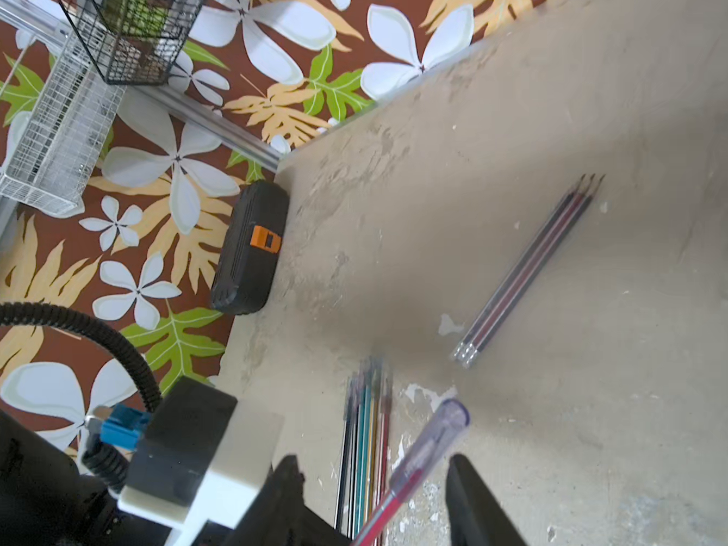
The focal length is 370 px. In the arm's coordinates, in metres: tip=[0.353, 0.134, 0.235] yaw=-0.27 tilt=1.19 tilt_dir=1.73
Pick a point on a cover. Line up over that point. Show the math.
Cover: pixel (434, 440)
Where the gripper would land: (630, 494)
Error right in the image ≈ -0.001 m
Error up in the image ≈ 0.011 m
Image right, in the arm's axes = (cos(yaw), sin(yaw)) = (cos(-0.27), sin(-0.27)) = (0.964, -0.267)
Image up, in the arm's axes = (-sin(yaw), cos(yaw)) = (0.267, 0.964)
Move = error right × image right + error up × image up = -0.001 × (0.964, -0.267) + 0.011 × (0.267, 0.964) = (0.002, 0.011) m
Goal = tip + move = (0.353, 0.134) + (0.002, 0.011) = (0.355, 0.145) m
Length of the move = √(0.002² + 0.011²) = 0.011 m
Lined up before the move (within 0.02 m)? 0.011 < 0.02, so yes
